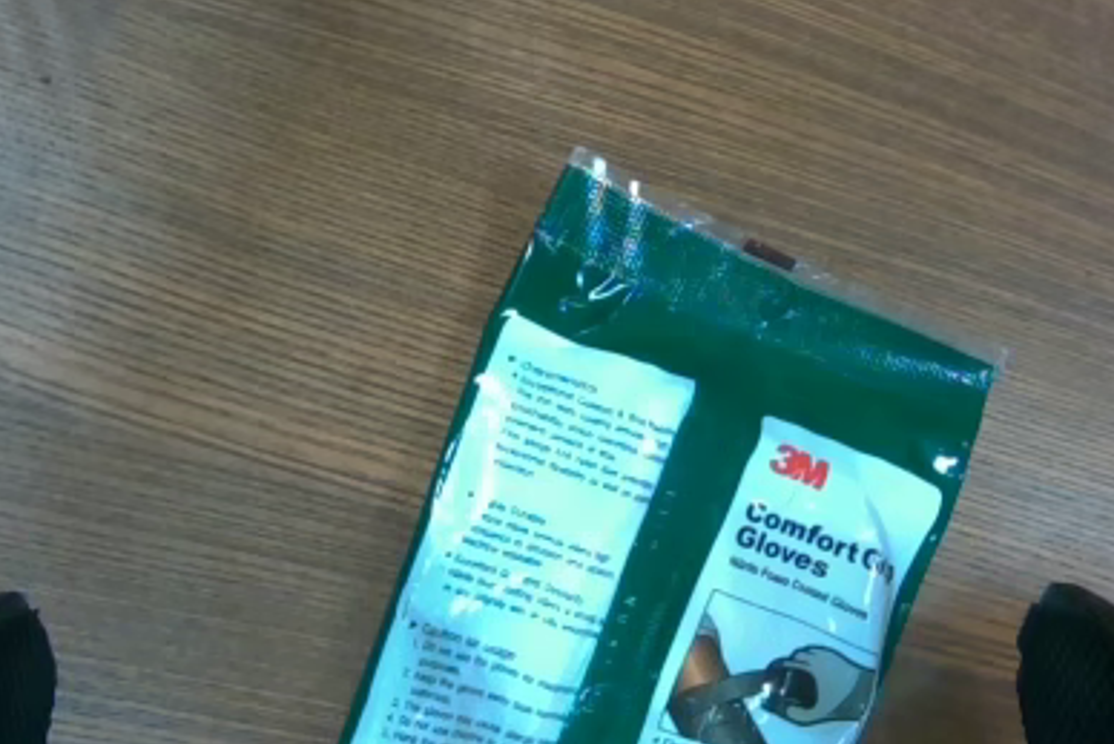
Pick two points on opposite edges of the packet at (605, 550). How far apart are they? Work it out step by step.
Physical span: about 13.1 cm
Edges: (433, 482), (889, 664)
Apparent span = sqrt((889 - 433)^2 + (664 - 482)^2) = 491 px
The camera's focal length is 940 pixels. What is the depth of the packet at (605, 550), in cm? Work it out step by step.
Depth = focal length * physical span / apparent span = 940 * 13.1 / 491 = 25.1 cm
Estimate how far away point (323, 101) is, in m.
0.24
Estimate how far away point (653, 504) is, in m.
0.23
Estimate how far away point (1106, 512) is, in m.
0.28
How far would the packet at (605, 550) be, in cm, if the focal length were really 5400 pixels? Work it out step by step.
Depth = focal length * physical span / apparent span = 5400 * 13.1 / 491 = 144.1 cm
